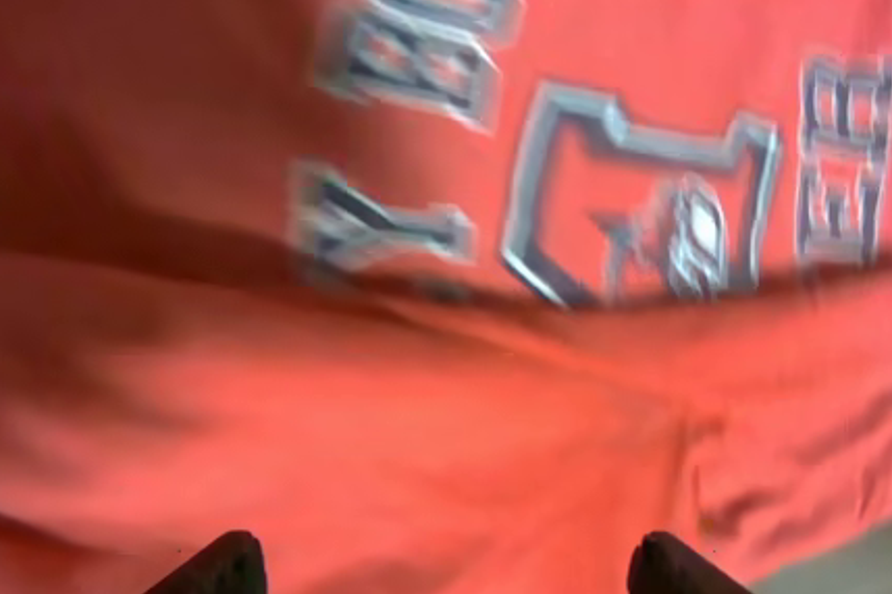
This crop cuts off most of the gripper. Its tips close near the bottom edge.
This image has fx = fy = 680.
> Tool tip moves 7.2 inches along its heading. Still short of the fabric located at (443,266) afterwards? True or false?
false
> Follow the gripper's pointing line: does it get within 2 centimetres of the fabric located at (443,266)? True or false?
true
